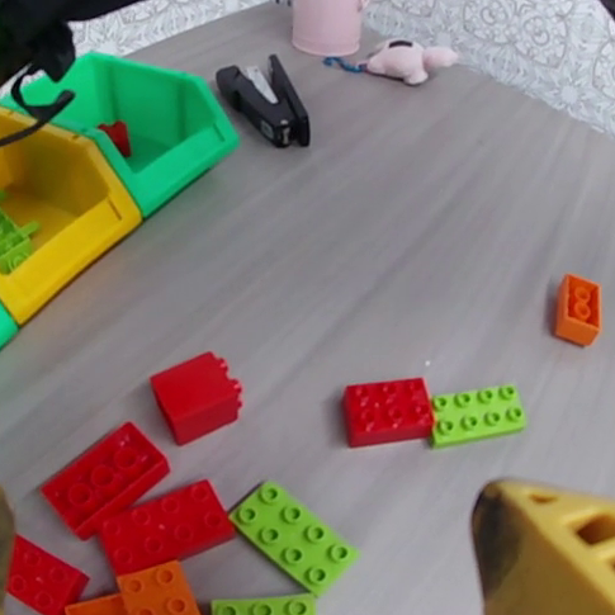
### Sorting by position in the frame with the highest in the image listed first, which of the loose legos or the lime brick at (x=474, y=415) comes first?
The lime brick

### Is the claim 'the loose legos is not on the right side of the photo' correct?
Yes

### After giving the photo a quarter turn to the left, is the gripper above or below the lime brick at (x=474, y=415)?
Below

### Suppose the lime brick at (x=474, y=415) and a cup placed at the exact middle of the image trade positions. Which way does the lime brick at (x=474, y=415) travel, left or right?
Left

### Sliding the red brick at (x=388, y=411) straight sideways in the image until it meets the loose legos, which direction would it travel: left or right?
Left

### Sorting by position in the frame with the highest in the image listed first, which of the loose legos or the lime brick at (x=474, y=415) comes first?
The lime brick

